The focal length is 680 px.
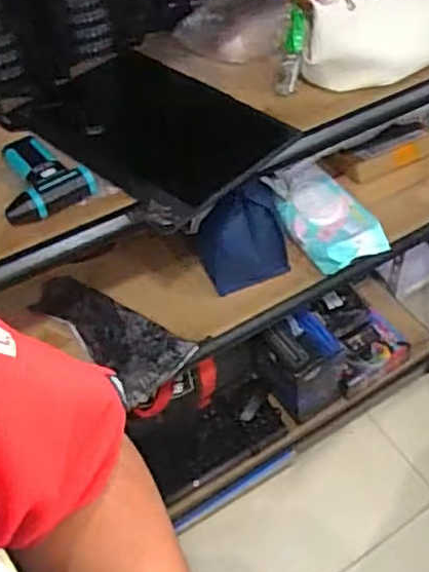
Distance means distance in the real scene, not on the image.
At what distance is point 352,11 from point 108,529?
760 millimetres

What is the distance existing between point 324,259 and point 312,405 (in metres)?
0.517

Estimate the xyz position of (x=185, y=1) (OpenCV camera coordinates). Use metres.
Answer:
(-0.053, -0.504, 1.163)

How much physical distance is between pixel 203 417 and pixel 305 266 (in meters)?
0.541

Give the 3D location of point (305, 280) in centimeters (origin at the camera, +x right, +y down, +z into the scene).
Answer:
(16.4, -1.1, 122.7)

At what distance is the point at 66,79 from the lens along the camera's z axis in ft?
3.515

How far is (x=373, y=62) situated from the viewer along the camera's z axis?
3.160ft

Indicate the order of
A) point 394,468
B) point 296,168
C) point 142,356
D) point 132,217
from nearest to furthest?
point 132,217
point 142,356
point 296,168
point 394,468

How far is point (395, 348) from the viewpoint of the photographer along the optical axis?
1.674 m

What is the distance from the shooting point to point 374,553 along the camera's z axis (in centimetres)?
152.9

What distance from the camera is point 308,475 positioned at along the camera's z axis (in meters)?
1.666

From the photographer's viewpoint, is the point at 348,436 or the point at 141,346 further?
the point at 348,436

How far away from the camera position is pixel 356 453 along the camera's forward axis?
170.1 centimetres

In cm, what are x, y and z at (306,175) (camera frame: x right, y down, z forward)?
(18.0, -21.7, 131.1)

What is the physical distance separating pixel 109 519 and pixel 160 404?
1.094 metres

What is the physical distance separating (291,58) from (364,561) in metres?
1.094

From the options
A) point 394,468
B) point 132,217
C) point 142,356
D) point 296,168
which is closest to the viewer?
point 132,217

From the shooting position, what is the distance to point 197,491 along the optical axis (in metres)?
1.578

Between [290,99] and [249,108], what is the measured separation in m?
0.064

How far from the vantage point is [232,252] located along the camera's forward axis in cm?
118.3

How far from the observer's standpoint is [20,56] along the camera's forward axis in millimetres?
1017

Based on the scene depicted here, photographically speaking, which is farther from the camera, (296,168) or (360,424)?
(360,424)
